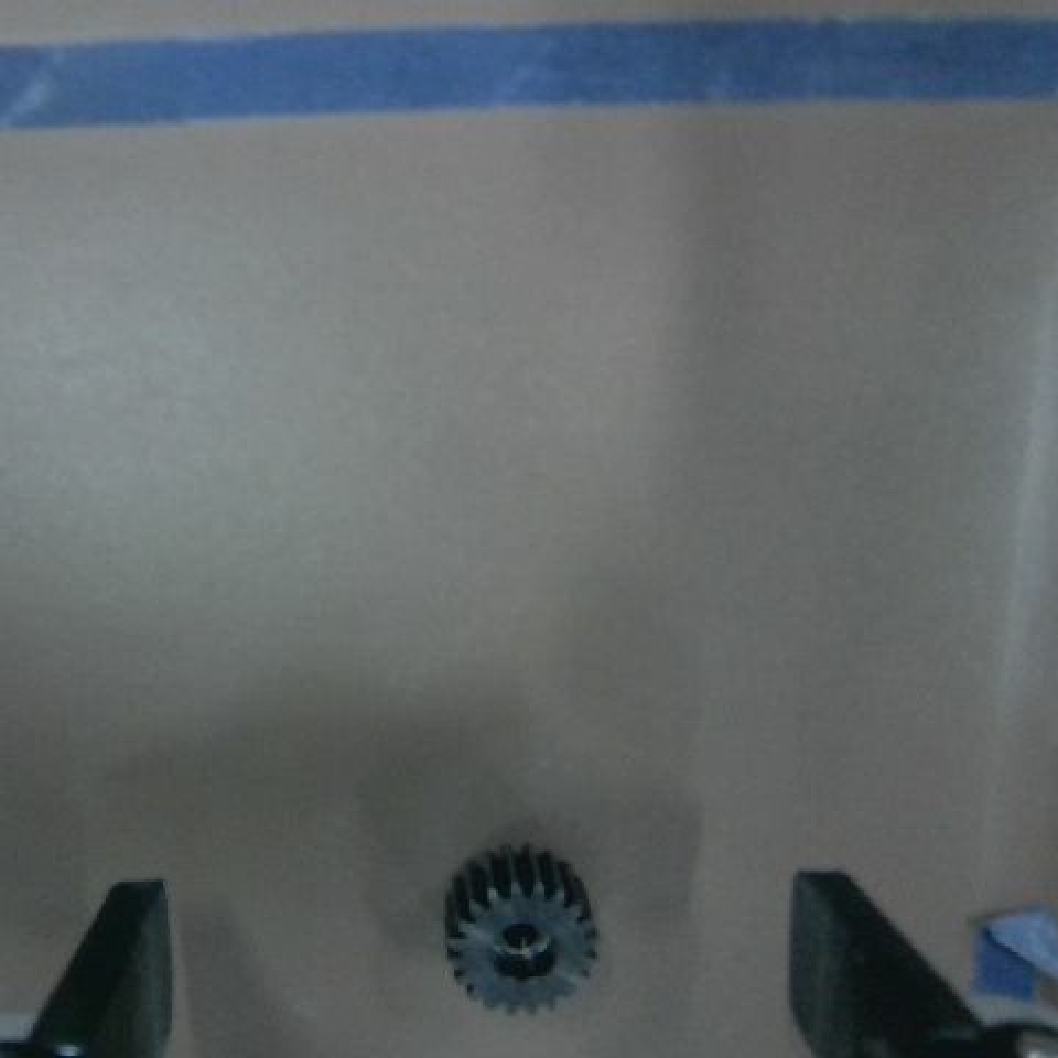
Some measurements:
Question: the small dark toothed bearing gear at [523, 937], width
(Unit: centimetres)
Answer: 2.1cm

